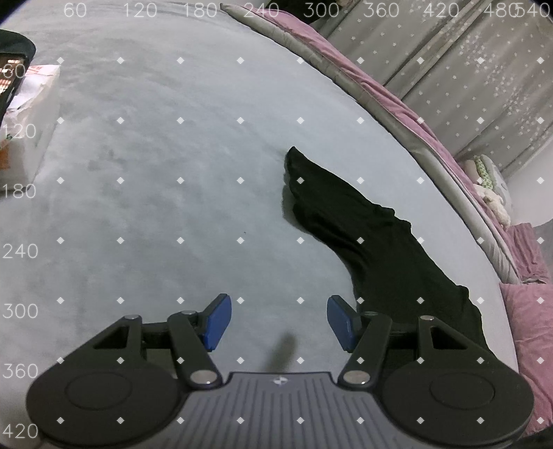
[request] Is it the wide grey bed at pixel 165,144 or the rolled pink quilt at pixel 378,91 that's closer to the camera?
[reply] The wide grey bed is nearer the lens.
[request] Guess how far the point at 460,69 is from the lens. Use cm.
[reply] Its depth is about 147.9 centimeters.
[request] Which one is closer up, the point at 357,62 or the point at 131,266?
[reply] The point at 131,266 is closer to the camera.
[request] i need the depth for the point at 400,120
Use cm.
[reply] Approximately 79.8 centimeters.
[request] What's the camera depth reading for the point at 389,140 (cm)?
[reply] Looks like 74.3 centimeters.
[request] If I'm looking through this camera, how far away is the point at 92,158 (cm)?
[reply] 16.4 centimeters from the camera.
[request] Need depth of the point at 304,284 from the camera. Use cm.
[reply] Depth: 21.1 centimeters.
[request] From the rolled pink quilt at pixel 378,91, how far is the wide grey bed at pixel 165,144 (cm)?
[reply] My estimate is 87.5 centimeters.
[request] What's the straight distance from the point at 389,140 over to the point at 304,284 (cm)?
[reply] I'd say 70.5 centimeters.
